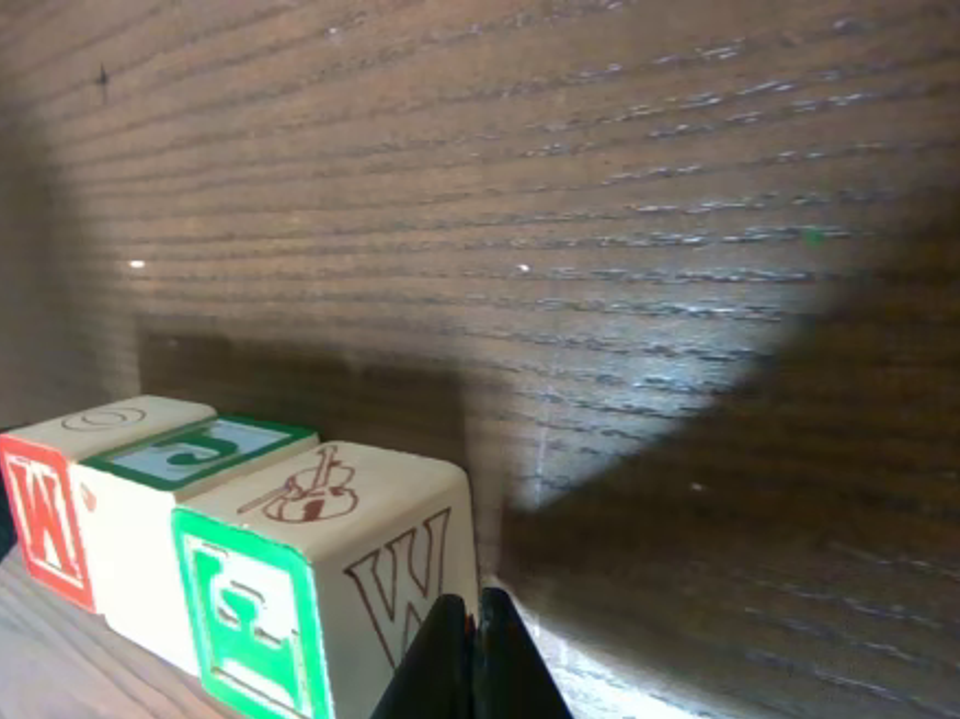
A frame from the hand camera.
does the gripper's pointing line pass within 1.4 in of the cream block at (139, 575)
no
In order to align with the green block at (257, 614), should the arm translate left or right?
left
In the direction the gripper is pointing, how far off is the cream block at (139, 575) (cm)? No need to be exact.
around 1 cm
